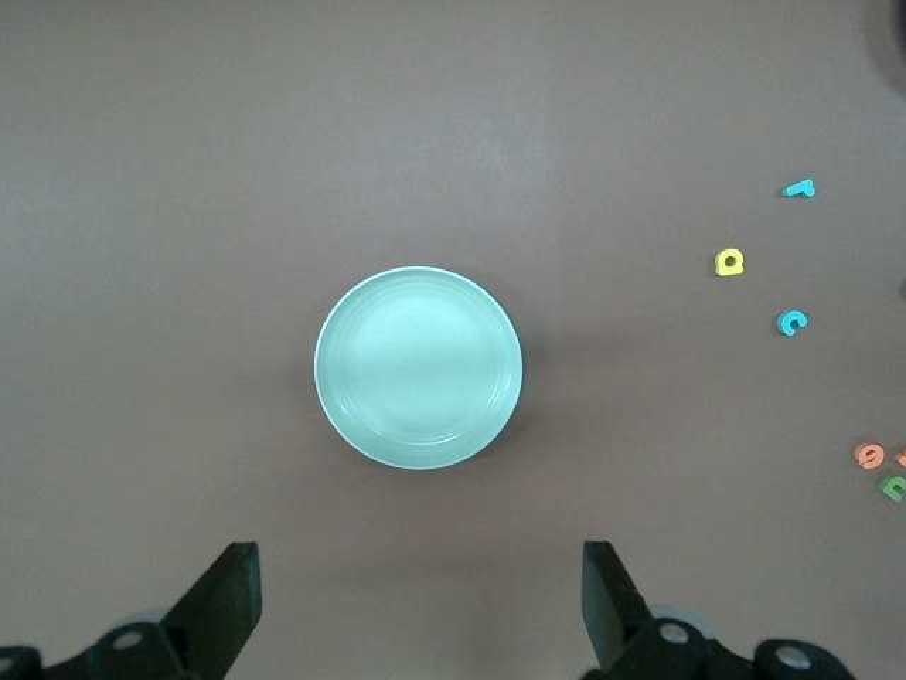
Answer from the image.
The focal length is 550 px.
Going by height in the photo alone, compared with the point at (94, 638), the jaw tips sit higher.
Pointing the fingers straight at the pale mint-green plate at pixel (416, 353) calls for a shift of 1.2 inches to the left and 0.9 inches up.
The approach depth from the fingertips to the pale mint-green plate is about 14.8 inches.
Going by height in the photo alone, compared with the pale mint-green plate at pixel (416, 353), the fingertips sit lower.
